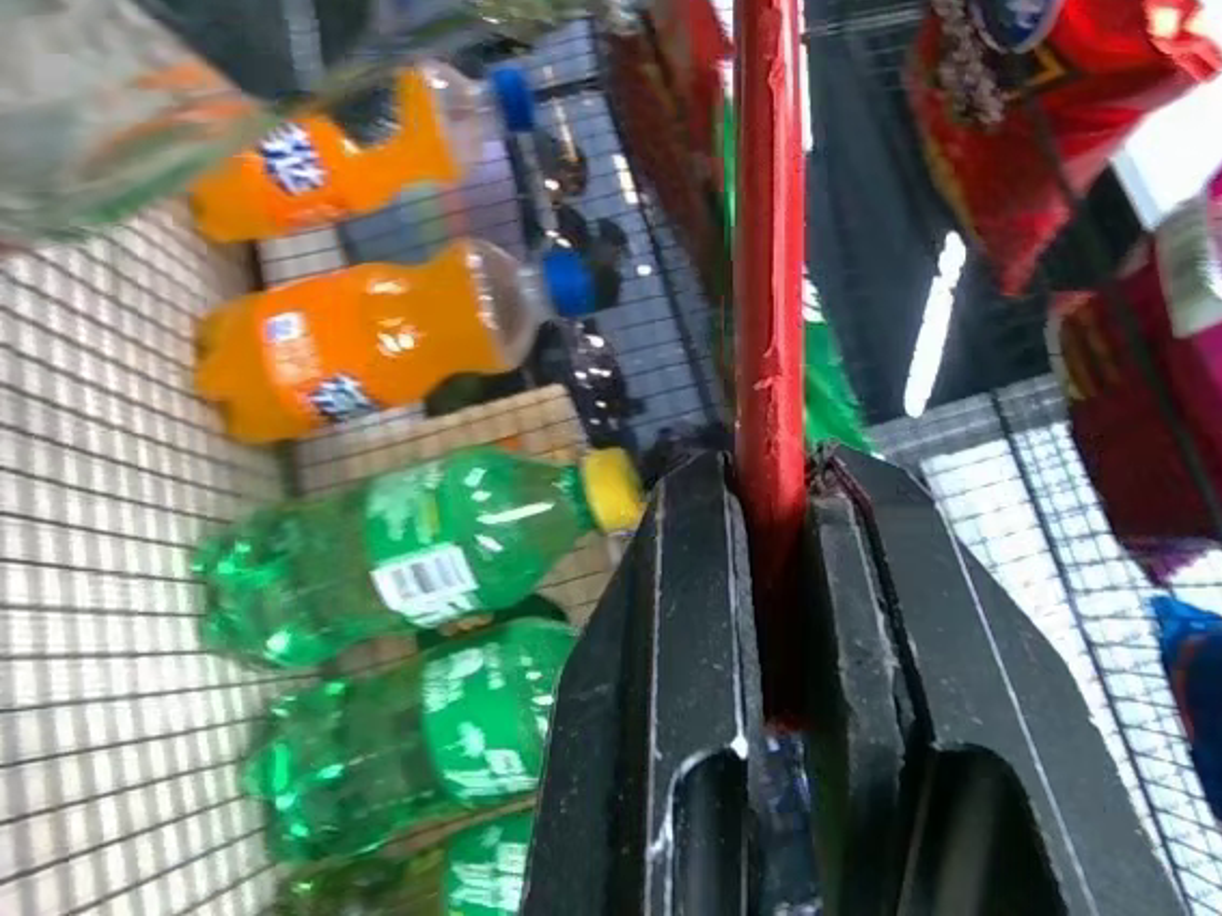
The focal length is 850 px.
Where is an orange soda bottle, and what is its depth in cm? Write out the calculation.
Location: (298, 356)
Opposite edges: (197, 386), (594, 276)
Span in the image = √((594 - 197)² + (386 - 276)²) = 412 px
Physical span ≈ 16.5 cm
Depth = focal length · physical span / span in the image = 850 · 16.5 / 412 = 34.0 cm
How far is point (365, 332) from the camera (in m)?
0.33
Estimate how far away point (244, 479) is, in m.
0.35
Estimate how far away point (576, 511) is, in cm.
30.5
